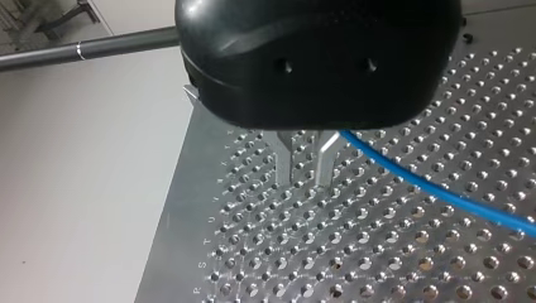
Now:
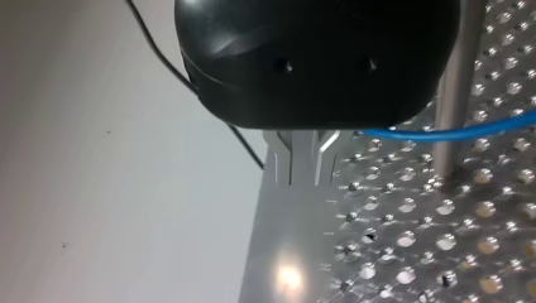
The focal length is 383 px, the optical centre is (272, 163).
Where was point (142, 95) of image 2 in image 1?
[63, 220]
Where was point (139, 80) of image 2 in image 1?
[62, 202]
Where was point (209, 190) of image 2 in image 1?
out of view
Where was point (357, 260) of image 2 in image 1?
out of view
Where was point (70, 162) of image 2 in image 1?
out of view
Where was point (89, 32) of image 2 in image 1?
[15, 147]
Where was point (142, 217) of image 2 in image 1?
out of view
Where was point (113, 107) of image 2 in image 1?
[30, 234]
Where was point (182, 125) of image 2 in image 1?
[103, 256]
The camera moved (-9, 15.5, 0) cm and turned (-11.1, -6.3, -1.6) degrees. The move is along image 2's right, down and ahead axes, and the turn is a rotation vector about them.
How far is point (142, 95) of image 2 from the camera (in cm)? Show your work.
In image 1: (63, 220)
Lens distortion: small
With the camera's turn undone = (63, 220) rotated by (11.1, 6.3, 1.6) degrees = (116, 139)
Disparity in y = 139 - 95 = 44 px
Pixels from centre = 139 - 163 = -24 px
Depth = (focal length * move down - pixels from centre * move ahead) / disparity = (383 * 15.5 - (-24) * 0) / 44 = (5936.5 - 0) / 44 = 5936.5 / 44 = 134.9 cm
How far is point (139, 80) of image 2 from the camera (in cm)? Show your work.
In image 1: (62, 202)
Lens distortion: small
With the camera's turn undone = (62, 202) rotated by (11.1, 6.3, 1.6) degrees = (114, 122)
Disparity in y = 122 - 80 = 42 px
Pixels from centre = 122 - 163 = -41 px
Depth = (focal length * move down - pixels from centre * move ahead) / disparity = (383 * 15.5 - (-41) * 0) / 42 = (5936.5 - 0) / 42 = 5936.5 / 42 = 141.3 cm
